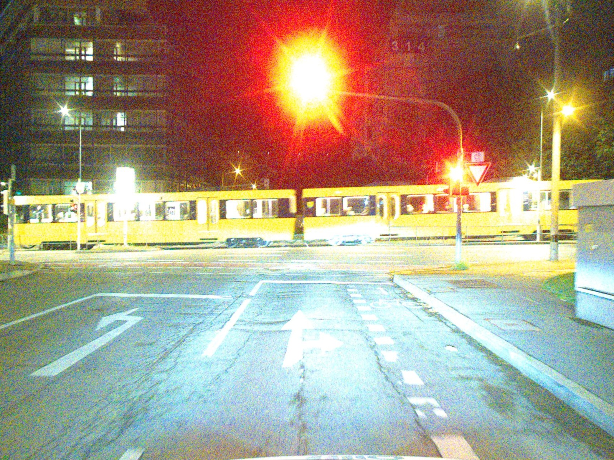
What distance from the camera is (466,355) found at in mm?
7186

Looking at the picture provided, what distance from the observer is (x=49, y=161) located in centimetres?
7113

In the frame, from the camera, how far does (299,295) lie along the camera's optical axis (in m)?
12.7

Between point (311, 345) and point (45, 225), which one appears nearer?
point (311, 345)

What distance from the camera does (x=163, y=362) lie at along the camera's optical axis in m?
6.61

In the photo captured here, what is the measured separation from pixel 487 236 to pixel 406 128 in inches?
1176

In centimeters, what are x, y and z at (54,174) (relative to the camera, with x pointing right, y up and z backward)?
(-2900, 610, -7200)

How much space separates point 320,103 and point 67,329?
519 inches

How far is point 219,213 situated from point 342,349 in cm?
3201

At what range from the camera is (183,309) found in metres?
10.5

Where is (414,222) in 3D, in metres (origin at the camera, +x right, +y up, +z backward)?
(6.52, 0.42, -37.43)

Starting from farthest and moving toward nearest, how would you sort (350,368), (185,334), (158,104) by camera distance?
(158,104), (185,334), (350,368)

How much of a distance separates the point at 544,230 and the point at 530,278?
23.3 meters

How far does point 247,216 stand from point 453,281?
25324 millimetres

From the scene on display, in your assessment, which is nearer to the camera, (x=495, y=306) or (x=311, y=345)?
(x=311, y=345)

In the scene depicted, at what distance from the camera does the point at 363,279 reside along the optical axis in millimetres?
16831

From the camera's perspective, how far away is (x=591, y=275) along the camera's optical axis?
8.77m

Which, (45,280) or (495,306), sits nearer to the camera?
(495,306)

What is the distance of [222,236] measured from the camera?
3871 centimetres

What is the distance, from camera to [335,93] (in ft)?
66.5

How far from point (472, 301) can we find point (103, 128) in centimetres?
6645

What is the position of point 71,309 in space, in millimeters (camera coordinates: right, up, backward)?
(-3921, -1256, -10425)

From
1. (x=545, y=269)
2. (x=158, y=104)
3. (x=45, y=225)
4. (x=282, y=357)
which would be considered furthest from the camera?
(x=158, y=104)
